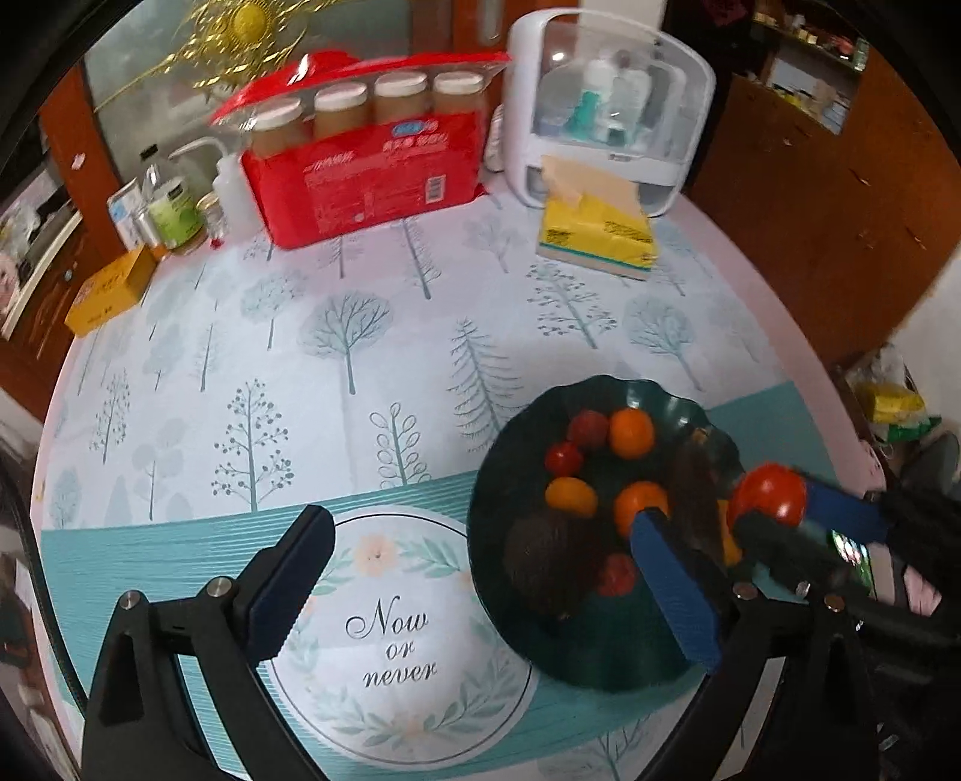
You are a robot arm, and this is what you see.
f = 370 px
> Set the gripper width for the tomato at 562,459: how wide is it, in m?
0.026 m.
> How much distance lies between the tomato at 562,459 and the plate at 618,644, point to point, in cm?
14.0 cm.
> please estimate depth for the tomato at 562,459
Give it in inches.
9.9 in.
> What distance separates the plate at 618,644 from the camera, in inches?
7.9 in.
